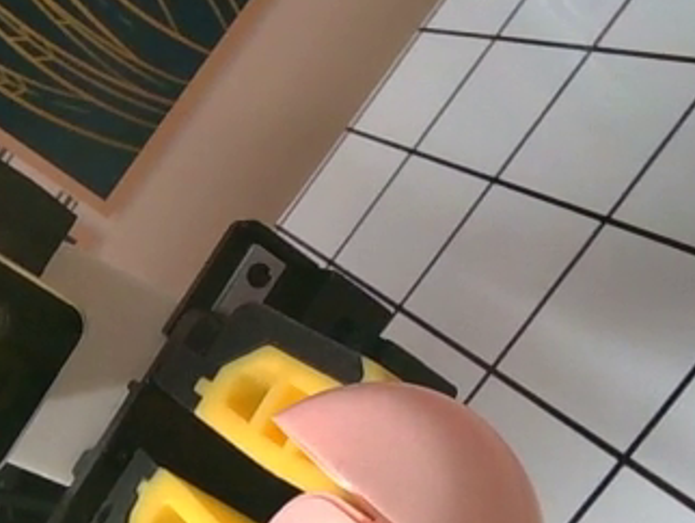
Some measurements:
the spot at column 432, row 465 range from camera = 10.6 centimetres
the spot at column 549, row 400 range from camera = 43.5 centimetres
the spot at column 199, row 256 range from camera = 78.2 centimetres
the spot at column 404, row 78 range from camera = 71.4 centimetres
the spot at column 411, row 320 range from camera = 54.3 centimetres
